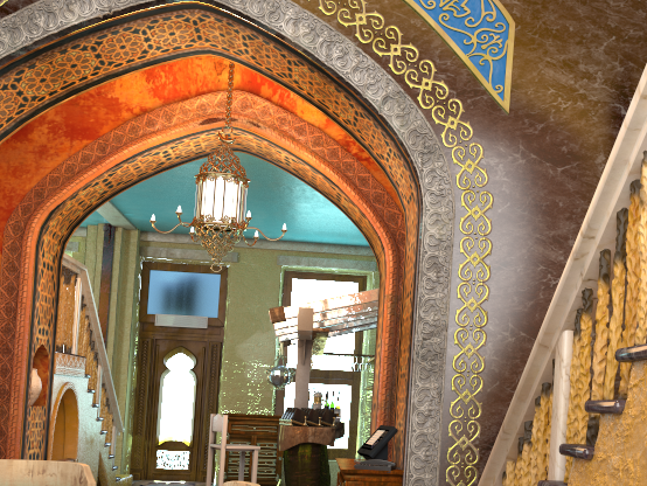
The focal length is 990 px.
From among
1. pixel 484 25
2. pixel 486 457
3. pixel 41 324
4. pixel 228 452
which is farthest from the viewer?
pixel 228 452

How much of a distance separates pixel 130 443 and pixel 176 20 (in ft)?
38.1

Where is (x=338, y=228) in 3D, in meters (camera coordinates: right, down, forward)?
(0.23, -0.23, 16.84)

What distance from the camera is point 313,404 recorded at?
14.9 meters

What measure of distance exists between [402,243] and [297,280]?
8.03 metres

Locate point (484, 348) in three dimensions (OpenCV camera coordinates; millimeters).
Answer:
(1198, 782, 7331)

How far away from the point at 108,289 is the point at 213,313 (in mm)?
1892

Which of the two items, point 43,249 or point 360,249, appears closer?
point 43,249

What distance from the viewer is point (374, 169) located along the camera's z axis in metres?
10.8

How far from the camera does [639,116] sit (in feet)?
12.2

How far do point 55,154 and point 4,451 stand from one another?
3.03 meters

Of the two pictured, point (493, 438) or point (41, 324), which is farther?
point (41, 324)

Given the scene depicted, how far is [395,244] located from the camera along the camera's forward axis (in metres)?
10.6

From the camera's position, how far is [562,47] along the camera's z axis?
771 cm

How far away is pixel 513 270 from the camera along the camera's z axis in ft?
24.4

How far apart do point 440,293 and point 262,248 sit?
11.3m

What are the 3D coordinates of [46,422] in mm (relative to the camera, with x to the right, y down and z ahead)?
(-3014, 1994, 11288)

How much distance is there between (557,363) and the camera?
4773 mm

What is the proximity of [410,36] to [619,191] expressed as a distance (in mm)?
3968

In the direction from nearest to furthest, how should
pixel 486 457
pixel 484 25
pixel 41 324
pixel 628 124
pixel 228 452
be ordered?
pixel 628 124 → pixel 486 457 → pixel 484 25 → pixel 41 324 → pixel 228 452

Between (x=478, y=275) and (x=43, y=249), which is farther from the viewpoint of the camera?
(x=43, y=249)

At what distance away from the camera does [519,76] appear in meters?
7.66

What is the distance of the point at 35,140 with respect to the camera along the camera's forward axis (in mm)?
10792
